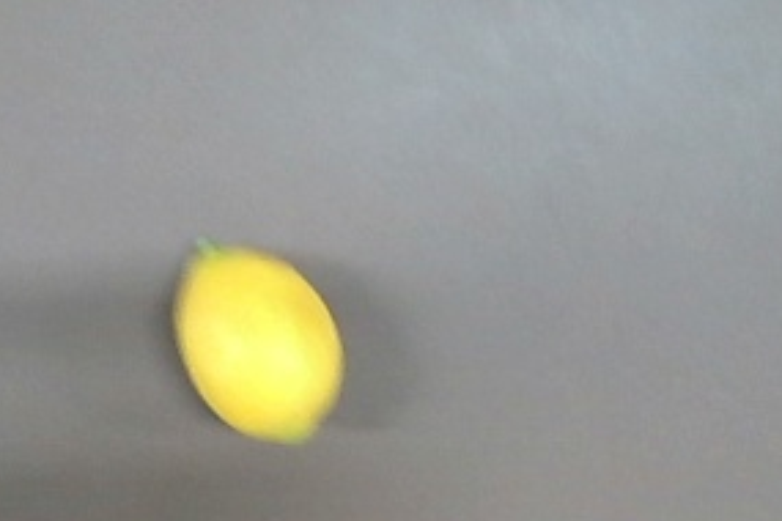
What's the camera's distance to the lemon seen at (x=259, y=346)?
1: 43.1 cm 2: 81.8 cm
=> 1: 43.1 cm
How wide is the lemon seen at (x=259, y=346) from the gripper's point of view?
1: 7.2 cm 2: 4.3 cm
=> 1: 7.2 cm
